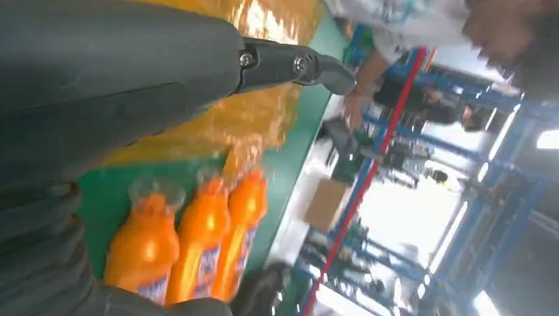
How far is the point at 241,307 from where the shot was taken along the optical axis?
864 millimetres

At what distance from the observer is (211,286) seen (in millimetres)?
488

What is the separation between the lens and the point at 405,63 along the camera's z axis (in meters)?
1.917

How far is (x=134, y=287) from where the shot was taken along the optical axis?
322 millimetres

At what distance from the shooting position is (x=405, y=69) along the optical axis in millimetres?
1907
